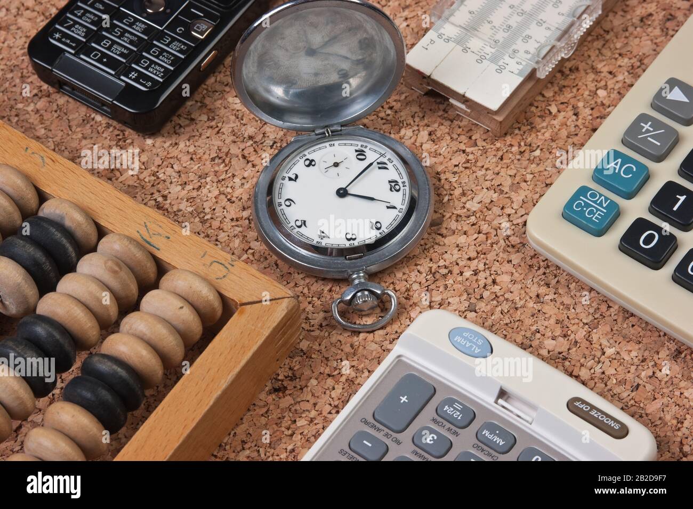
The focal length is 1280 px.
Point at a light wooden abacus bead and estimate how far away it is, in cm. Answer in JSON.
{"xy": [71, 318], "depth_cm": 34.3}
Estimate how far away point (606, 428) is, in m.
0.331
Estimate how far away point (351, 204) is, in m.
0.373
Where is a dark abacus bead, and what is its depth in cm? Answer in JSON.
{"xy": [97, 401], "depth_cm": 33.3}
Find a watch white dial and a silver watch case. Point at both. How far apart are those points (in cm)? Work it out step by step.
Watch white dial: at (341, 192), depth: about 37.3 cm
Silver watch case: at (350, 255), depth: about 36.6 cm
Gap in the image plane: about 1.8 cm
Depth gap = 37.3 - 36.6 = 0.7 cm
Straight-line distance = sqrt(gap in the image plane^2 + depth gap^2) = sqrt(1.8^2 + 0.7^2) = 1.9 cm
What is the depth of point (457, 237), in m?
0.379
